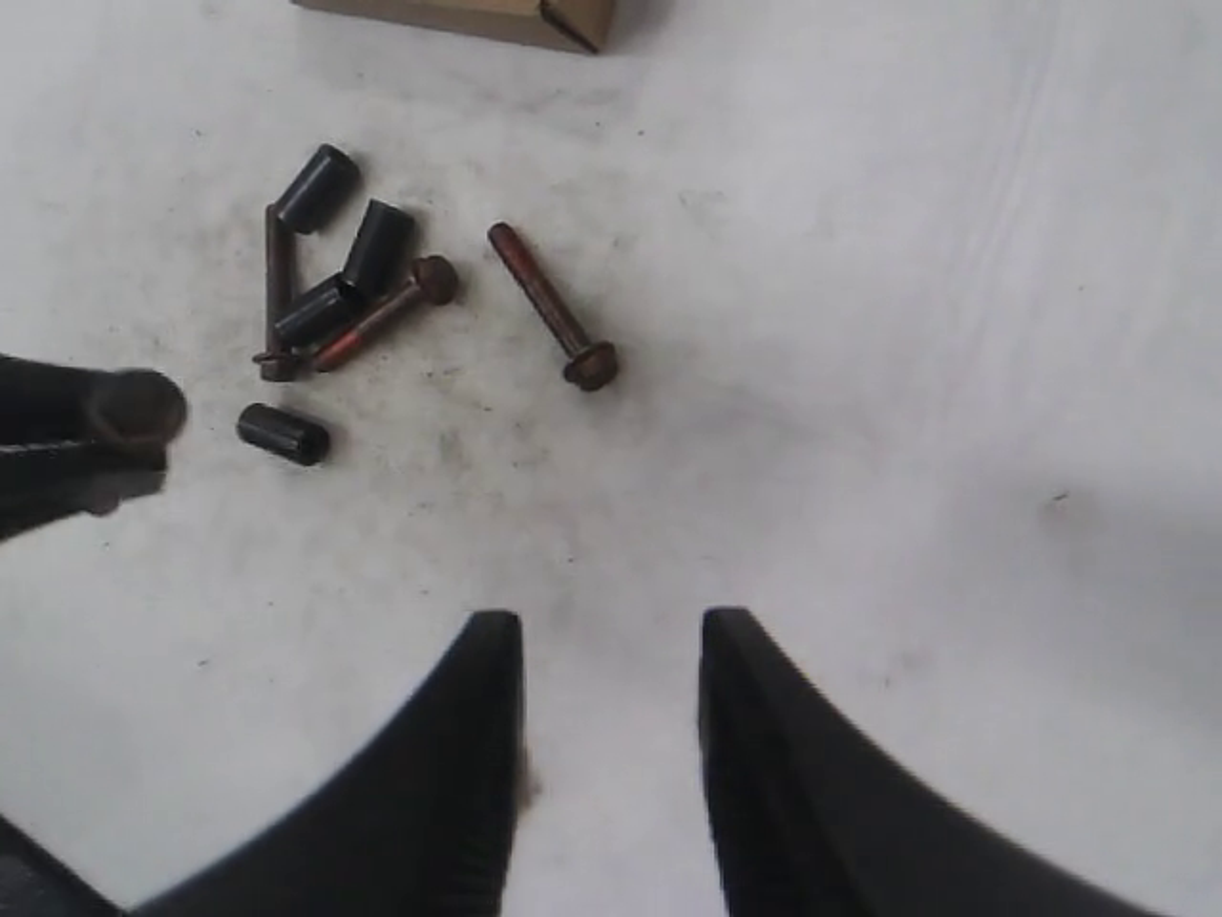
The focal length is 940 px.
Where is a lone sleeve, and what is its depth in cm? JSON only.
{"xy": [283, 432], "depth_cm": 37.7}
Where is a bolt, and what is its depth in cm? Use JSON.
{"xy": [556, 308], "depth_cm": 33.6}
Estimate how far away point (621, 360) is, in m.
0.335
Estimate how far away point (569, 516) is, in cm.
34.1
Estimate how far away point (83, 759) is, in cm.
44.1
